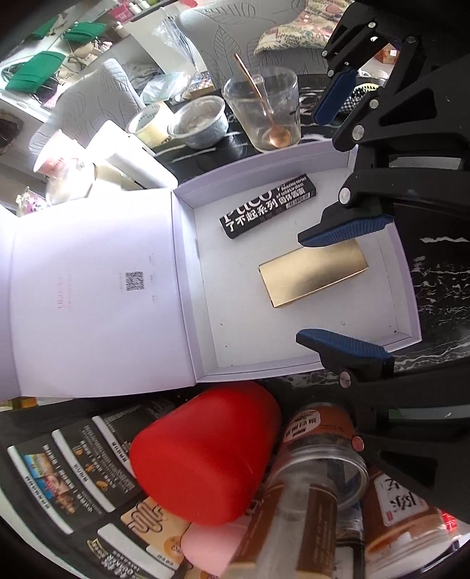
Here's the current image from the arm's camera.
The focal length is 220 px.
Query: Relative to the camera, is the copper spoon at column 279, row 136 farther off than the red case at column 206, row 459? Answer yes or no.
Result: Yes.
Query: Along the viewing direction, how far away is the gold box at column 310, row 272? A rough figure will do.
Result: 20 centimeters.
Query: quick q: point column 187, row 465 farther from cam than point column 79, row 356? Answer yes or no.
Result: No.
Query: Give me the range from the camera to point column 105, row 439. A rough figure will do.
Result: 14 centimeters.
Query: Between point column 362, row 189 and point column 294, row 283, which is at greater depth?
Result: Point column 294, row 283.
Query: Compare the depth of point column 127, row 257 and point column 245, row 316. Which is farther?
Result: Point column 245, row 316.
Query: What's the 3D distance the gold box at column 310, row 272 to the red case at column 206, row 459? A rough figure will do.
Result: 17 centimeters.
